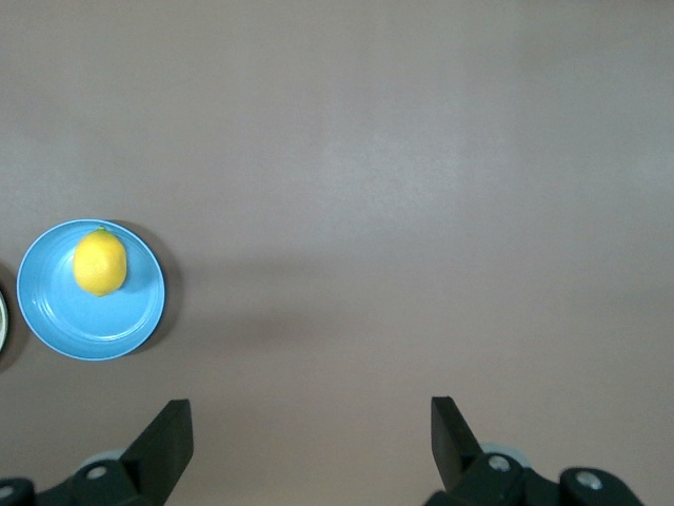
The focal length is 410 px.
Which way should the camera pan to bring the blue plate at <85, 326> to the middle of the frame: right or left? left
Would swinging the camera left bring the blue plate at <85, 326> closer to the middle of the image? yes
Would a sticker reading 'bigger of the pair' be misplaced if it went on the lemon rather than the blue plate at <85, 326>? yes
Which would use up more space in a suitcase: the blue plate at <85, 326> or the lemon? the blue plate
